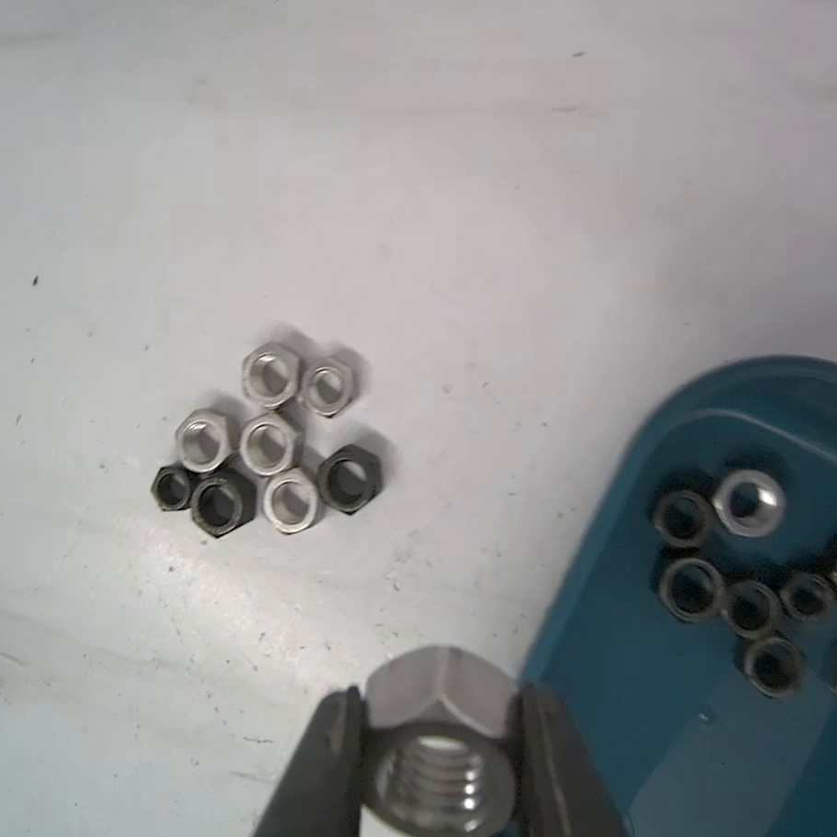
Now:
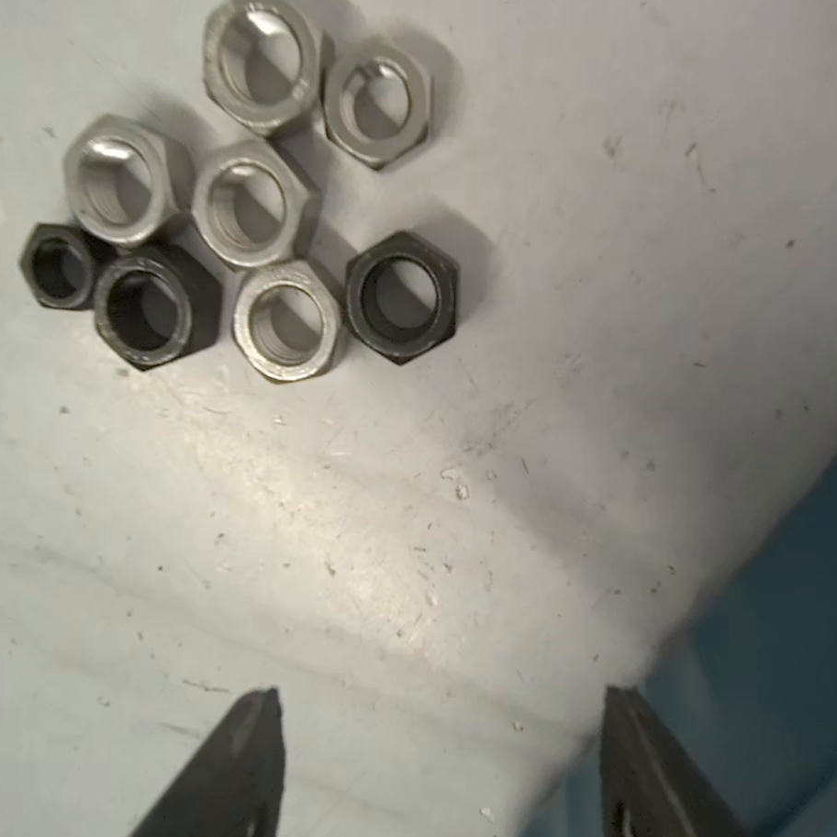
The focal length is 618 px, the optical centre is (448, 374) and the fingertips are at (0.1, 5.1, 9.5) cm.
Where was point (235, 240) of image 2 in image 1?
[262, 462]
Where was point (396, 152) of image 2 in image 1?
[339, 408]
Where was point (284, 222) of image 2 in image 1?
[286, 449]
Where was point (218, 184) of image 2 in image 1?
[252, 436]
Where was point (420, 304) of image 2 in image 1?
[359, 480]
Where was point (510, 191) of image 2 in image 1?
[399, 417]
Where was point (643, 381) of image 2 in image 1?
[485, 506]
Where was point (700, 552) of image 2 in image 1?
[536, 602]
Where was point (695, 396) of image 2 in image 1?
[514, 511]
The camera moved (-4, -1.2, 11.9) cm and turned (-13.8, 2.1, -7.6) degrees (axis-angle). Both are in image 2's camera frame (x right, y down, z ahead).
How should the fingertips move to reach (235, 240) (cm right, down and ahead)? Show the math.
Match in image 1: (262, 462)
Lens distortion: small, but non-square pixels can throw off triangulation
Estimated depth ≈ 13.2 cm
Right of the camera ≈ -4.6 cm
Down from the camera ≈ -2.7 cm
Offset = (right, down, depth) - fingertips = (-4.6, -2.7, 13.2) - (0.1, 5.1, 9.5) = (-4.7, -7.8, 3.7) cm
Between the fingers? no
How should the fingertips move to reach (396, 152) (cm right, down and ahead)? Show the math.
Match in image 1: (339, 408)
Lens distortion: small, but non-square pixels can throw off triangulation
Estimated depth ≈ 12.3 cm
Right of the camera ≈ -1.0 cm
Down from the camera ≈ -4.1 cm
Offset = (right, down, depth) - fingertips = (-1.0, -4.1, 12.3) - (0.1, 5.1, 9.5) = (-1.1, -9.2, 2.8) cm
Between the fingers? no
